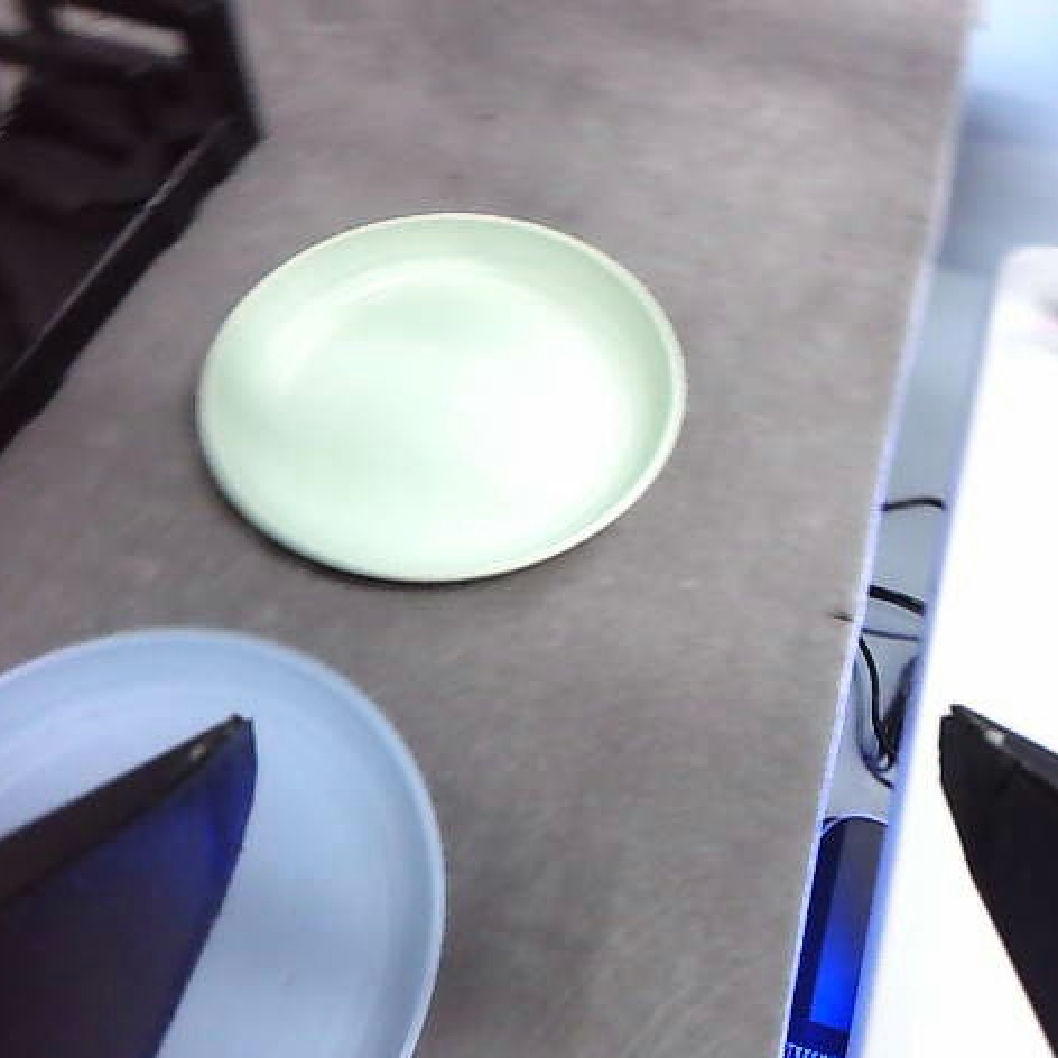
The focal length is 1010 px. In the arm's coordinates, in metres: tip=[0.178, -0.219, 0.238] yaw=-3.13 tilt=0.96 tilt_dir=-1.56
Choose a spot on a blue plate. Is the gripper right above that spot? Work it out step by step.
Blue plate: pixel (326, 875)
Going straight down, the gripper lands at: (603, 1038)
Offset right in the picture ≈ -0.091 m
Offset up in the picture ≈ 0.048 m
Picture right, in the arm's axes = (cos(yaw), sin(yaw)) = (cos(-3.13), sin(-3.13)) = (-1.000, -0.012)
Picture up, in the arm's axes = (-sin(yaw), cos(yaw)) = (0.012, -1.000)
Move = offset right × picture right + offset up × picture up = -0.091 × (-1.000, -0.012) + 0.048 × (0.012, -1.000) = (0.092, -0.047) m
Goal = tip + move = (0.178, -0.219) + (0.092, -0.047) = (0.270, -0.266) m
Distance to move = √(0.092² + (-0.047)²) = 0.103 m
Lined up (within 0.02 m)? 0.103 ≥ 0.02, so no
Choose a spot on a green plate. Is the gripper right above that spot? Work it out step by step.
Green plate: pixel (442, 393)
Going straight down, the gripper lands at: (603, 1038)
Offset right in the picture ≈ -0.070 m
Offset up in the picture ≈ 0.260 m
Picture right, in the arm's axes = (cos(yaw), sin(yaw)) = (cos(-3.13), sin(-3.13)) = (-1.000, -0.012)
Picture up, in the arm's axes = (-sin(yaw), cos(yaw)) = (0.012, -1.000)
Move = offset right × picture right + offset up × picture up = -0.070 × (-1.000, -0.012) + 0.260 × (0.012, -1.000) = (0.073, -0.259) m
Goal = tip + move = (0.178, -0.219) + (0.073, -0.259) = (0.251, -0.478) m
Distance to move = √(0.073² + (-0.259)²) = 0.269 m
Lined up (within 0.02 m)? 0.269 ≥ 0.02, so no
